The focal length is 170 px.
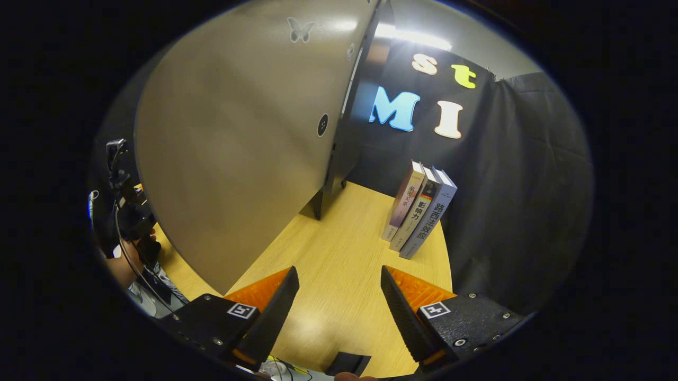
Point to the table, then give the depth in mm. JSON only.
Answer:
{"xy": [344, 254], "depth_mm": 390}

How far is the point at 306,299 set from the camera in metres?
0.265

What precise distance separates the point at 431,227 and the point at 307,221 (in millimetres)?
334

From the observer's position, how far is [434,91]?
70.2 centimetres

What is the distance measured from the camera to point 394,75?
29.05 inches

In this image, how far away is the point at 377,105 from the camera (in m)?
0.802

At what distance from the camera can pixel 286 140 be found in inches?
7.12

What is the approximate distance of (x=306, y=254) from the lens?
1.226 ft

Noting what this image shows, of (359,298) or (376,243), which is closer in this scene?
(359,298)

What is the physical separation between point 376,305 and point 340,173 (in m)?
0.374

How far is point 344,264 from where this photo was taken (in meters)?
0.361

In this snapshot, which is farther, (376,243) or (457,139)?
(457,139)

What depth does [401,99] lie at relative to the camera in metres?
0.764

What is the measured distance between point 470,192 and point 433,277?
22.90 inches

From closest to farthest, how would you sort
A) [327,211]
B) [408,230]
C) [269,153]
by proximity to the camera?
1. [269,153]
2. [408,230]
3. [327,211]

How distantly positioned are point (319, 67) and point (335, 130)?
0.172 meters

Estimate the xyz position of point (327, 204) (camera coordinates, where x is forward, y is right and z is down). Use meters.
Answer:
(0.569, -0.042, 0.038)

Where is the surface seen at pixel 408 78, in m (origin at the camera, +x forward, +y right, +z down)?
(0.722, 0.417, -0.801)
